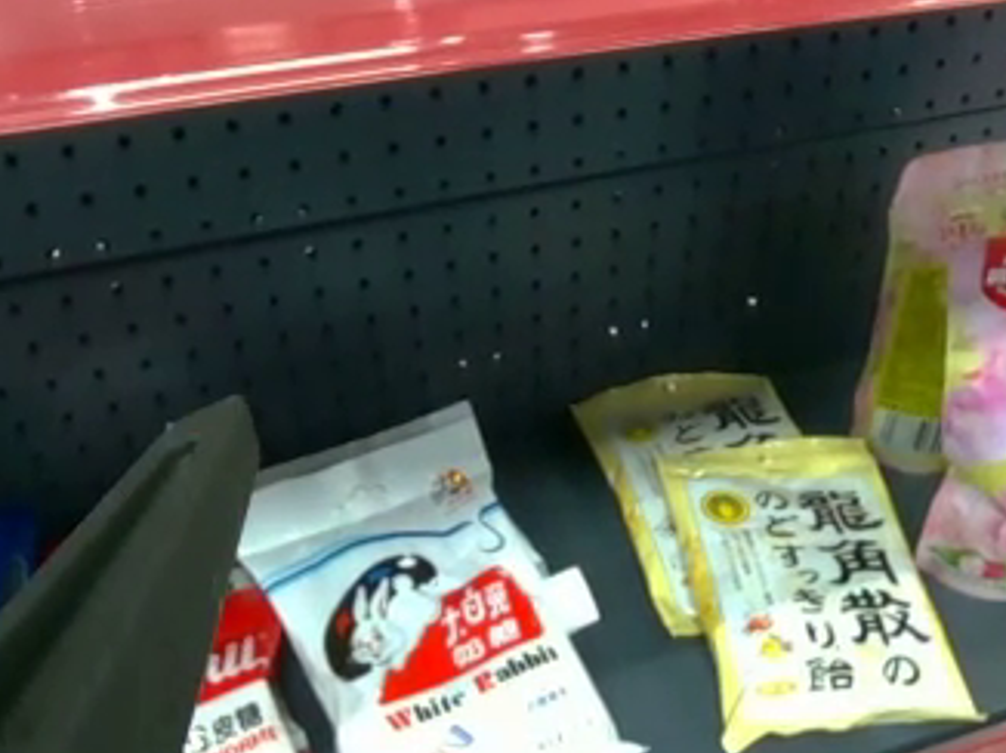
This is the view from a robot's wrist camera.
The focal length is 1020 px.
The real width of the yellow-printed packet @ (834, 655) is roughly 4.8 inches.
